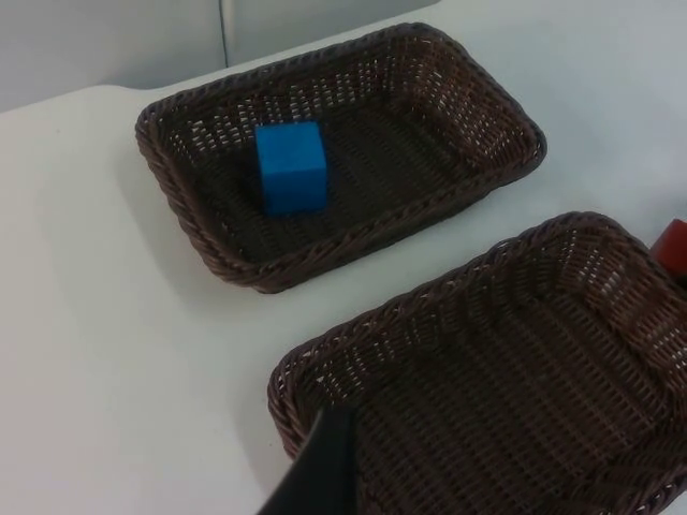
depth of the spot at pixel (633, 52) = 726 millimeters
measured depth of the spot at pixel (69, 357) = 470 millimeters
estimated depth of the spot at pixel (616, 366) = 487 millimeters
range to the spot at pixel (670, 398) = 476 millimeters
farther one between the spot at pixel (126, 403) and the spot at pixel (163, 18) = the spot at pixel (163, 18)
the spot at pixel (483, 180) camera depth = 504 millimeters
